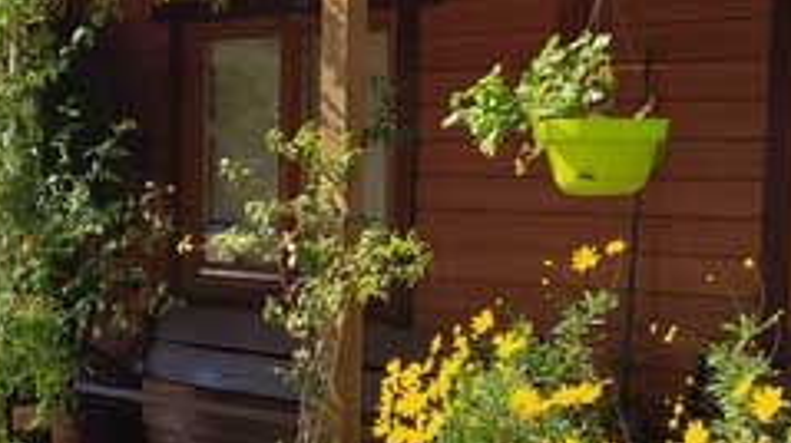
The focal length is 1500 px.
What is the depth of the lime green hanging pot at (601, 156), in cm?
415.2
